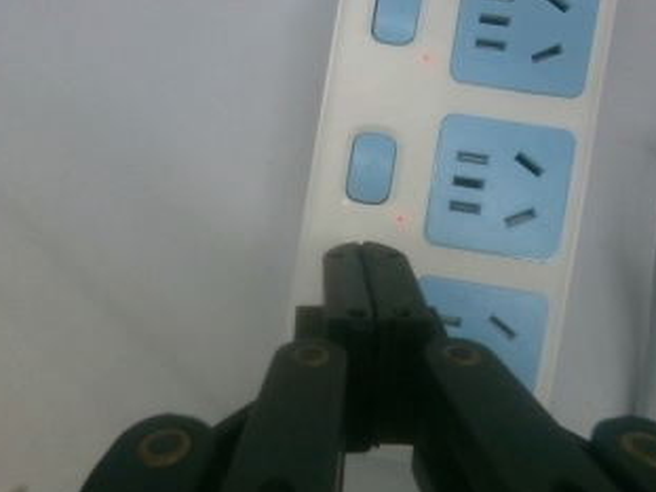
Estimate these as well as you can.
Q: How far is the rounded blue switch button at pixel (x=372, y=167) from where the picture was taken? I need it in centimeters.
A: 12.1 cm
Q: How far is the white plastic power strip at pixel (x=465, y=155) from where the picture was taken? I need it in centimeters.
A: 11.9 cm
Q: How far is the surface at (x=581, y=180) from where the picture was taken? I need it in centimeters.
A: 11.8 cm
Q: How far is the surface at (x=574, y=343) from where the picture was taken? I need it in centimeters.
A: 14.6 cm
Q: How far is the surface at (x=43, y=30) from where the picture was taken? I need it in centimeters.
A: 15.5 cm
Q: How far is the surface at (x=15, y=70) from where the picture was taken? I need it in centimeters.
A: 15.5 cm
